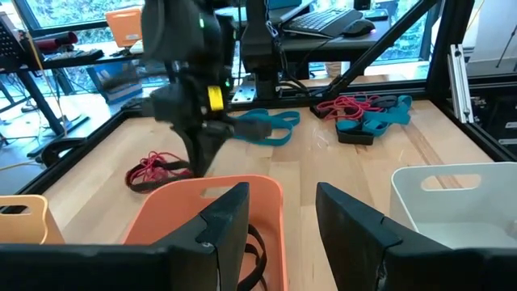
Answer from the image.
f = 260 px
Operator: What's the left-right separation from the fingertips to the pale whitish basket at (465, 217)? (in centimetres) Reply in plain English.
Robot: My estimate is 21.7cm to the right.
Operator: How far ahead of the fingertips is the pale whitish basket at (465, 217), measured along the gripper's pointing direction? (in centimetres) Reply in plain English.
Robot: Around 14.9cm to go.
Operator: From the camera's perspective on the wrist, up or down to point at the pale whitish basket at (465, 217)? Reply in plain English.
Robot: I'd say down.
